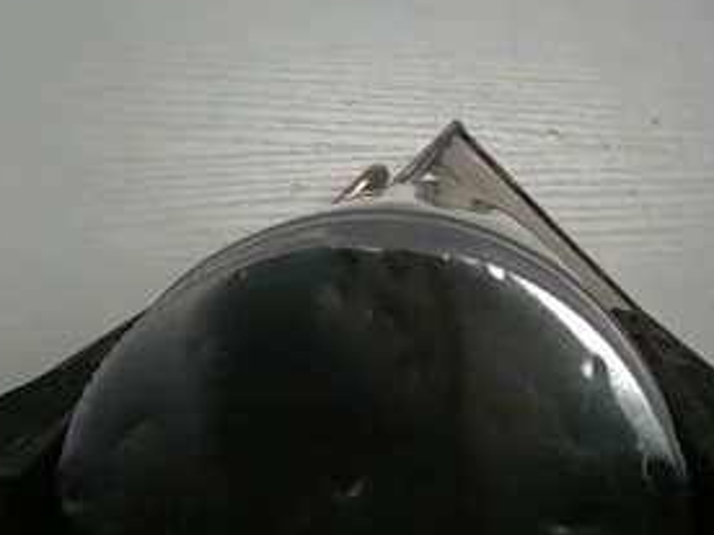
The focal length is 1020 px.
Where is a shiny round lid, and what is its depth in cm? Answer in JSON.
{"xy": [371, 476], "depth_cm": 8.6}
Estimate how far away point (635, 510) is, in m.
0.086
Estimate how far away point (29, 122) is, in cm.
34.4
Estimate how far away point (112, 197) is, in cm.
34.5
